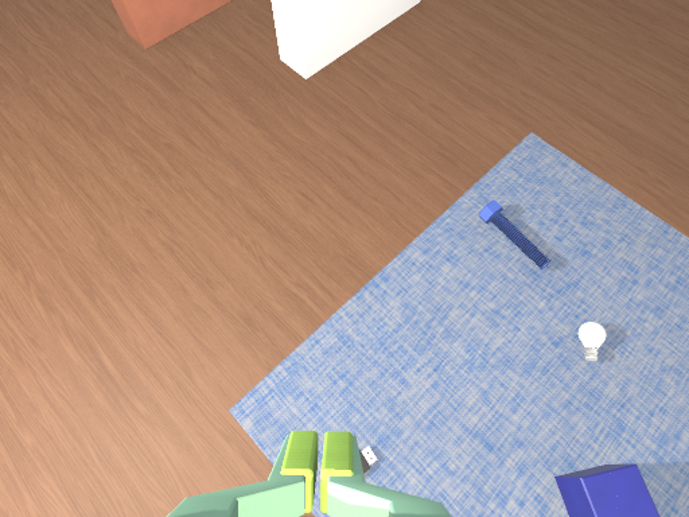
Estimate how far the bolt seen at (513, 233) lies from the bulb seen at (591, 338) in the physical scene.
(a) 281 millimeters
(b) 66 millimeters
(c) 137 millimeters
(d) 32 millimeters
(c)

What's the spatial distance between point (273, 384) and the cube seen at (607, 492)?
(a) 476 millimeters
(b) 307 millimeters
(b)

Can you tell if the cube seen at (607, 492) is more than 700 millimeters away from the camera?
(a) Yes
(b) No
(b)

